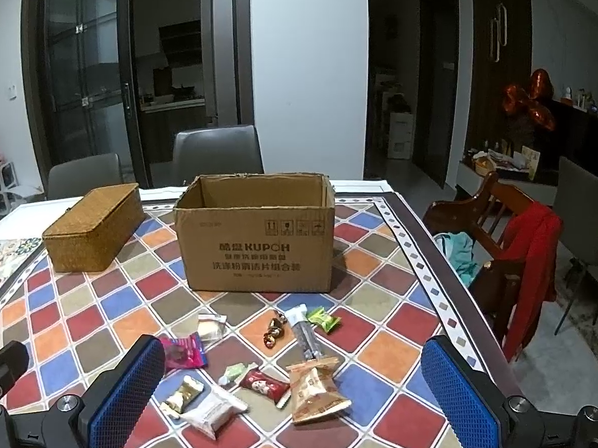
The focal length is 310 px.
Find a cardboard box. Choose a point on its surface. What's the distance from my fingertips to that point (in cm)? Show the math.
Where the fingertips would meet: at (295, 330), depth ≈ 12.9 cm
Cardboard box: at (247, 232), depth ≈ 43.5 cm
Forward = object depth − fingertip depth = 43.5 − 12.9 = 30.6 cm
Right of the fingertips ≈ -6.5 cm
Down from the fingertips ≈ -5.3 cm
Distance = √(forward² + right² + down²) = √(30.6² + (-6.5)² + (-5.3)²) = 31.7 cm
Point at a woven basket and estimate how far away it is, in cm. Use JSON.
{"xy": [87, 237], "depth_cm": 50.9}
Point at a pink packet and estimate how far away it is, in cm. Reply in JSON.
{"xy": [183, 353], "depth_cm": 36.7}
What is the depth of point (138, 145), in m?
1.672
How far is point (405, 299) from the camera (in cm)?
47.8
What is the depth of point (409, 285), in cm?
50.7
